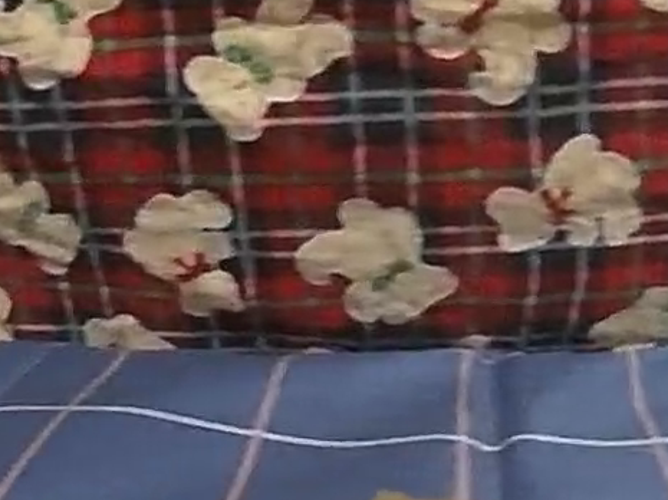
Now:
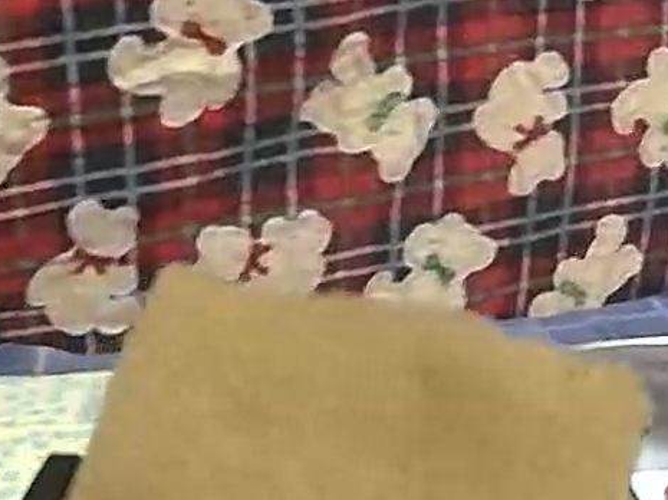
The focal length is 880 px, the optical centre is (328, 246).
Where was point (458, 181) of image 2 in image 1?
out of view
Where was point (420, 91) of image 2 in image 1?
out of view
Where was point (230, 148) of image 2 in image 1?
out of view
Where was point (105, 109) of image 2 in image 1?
out of view
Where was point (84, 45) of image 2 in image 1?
out of view
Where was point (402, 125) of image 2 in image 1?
out of view
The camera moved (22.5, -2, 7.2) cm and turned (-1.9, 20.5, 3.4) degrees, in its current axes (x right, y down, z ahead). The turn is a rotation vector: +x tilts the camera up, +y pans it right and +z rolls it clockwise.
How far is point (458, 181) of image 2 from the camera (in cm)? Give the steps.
In image 1: out of view, so can't triangulate
Estimated depth ≈ 48.0 cm
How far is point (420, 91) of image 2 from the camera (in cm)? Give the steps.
In image 1: out of view, so can't triangulate
Estimated depth ≈ 45.6 cm
